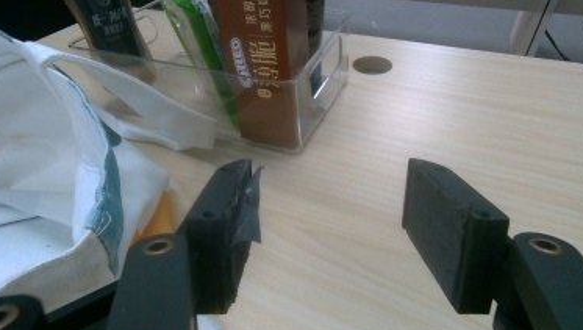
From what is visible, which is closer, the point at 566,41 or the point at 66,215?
the point at 66,215

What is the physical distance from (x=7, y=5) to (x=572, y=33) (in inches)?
96.26

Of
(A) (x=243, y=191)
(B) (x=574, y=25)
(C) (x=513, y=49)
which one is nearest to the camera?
(A) (x=243, y=191)

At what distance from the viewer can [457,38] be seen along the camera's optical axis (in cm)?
186.0

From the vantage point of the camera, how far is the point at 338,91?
1.223 ft

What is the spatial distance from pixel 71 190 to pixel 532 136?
0.42 m

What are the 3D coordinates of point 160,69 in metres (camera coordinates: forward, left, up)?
(0.308, 0.119, 0.086)

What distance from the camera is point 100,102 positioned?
15.82 inches

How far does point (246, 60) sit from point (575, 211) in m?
0.27

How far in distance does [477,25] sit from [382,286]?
2218 mm

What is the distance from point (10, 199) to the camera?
29.5cm

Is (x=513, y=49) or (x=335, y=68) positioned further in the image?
(x=513, y=49)

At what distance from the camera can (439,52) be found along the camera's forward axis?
1.429ft

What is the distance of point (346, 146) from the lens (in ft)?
1.04

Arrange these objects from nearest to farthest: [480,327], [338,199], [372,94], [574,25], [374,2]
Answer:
[480,327]
[338,199]
[372,94]
[574,25]
[374,2]

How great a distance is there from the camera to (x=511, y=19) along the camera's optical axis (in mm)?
1978

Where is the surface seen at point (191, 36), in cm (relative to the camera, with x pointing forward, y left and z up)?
(27.0, 7.9, 10.2)

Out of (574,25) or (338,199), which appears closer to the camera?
(338,199)

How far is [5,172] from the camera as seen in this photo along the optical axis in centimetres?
30.6

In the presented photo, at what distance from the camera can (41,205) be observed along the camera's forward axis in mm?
287

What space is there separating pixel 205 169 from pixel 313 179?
3.88 inches

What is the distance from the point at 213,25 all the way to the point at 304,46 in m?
0.07

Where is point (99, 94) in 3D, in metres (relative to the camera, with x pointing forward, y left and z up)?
(0.414, 0.233, 0.086)
